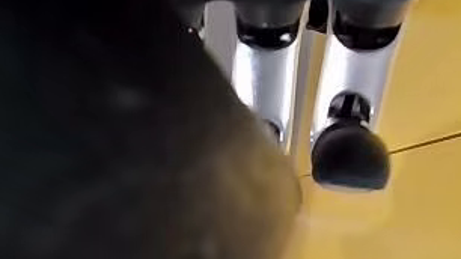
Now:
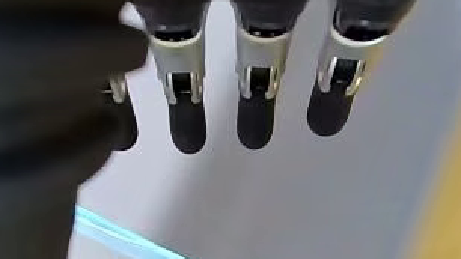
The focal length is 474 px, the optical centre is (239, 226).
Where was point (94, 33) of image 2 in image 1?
on the gripper
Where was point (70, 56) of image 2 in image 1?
on the gripper
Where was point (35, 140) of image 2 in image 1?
on the gripper
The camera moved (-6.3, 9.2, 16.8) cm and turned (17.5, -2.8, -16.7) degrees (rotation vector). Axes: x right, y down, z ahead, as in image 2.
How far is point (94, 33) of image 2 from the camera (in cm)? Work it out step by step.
In image 1: it moves with the camera, so can't triangulate
Depth ≈ 6.2 cm
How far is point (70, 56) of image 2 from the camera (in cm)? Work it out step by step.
In image 1: it moves with the camera, so can't triangulate
Depth ≈ 6.0 cm
